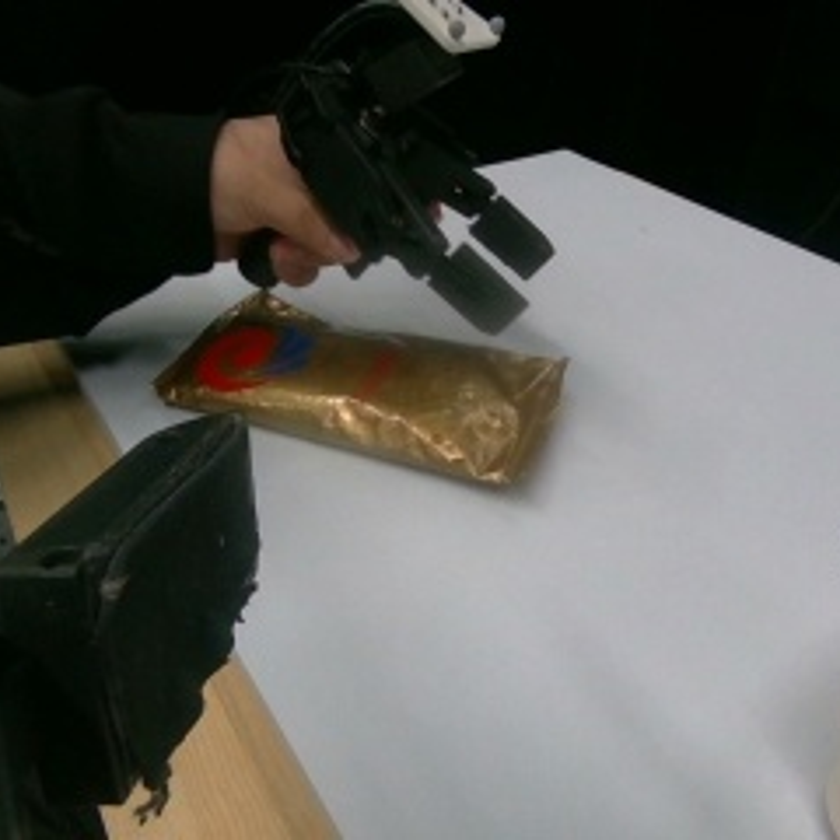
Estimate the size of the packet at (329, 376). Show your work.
True size ≈ 19.4 cm
Edges: (191, 346), (550, 426)
Size in the image = √((550 - 191)² + (426 - 346)²) = 368 px
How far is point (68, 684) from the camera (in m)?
0.062
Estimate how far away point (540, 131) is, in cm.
136.3
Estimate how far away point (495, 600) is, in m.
0.298
